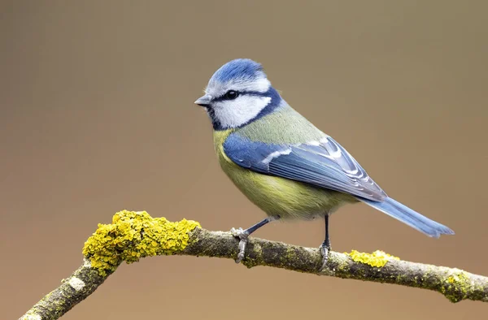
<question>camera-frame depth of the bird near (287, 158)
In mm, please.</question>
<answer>331</answer>
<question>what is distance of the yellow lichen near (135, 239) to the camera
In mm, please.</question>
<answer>268</answer>
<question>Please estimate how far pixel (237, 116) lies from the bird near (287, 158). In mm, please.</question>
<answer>32</answer>
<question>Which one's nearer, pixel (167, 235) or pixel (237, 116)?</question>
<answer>pixel (167, 235)</answer>
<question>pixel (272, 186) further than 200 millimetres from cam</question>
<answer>Yes.</answer>
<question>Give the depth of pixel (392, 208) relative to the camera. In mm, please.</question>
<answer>312</answer>
